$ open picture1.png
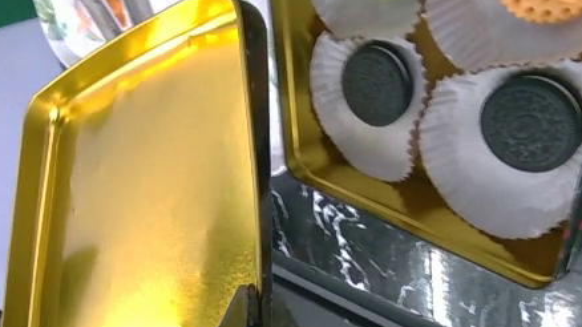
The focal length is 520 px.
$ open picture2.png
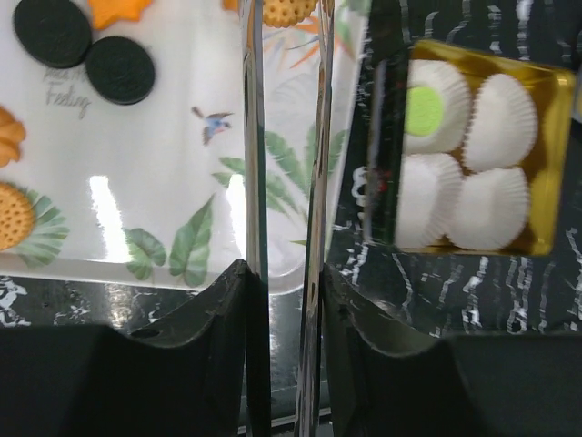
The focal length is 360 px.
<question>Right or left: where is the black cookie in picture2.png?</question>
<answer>left</answer>
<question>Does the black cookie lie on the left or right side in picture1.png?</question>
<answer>right</answer>
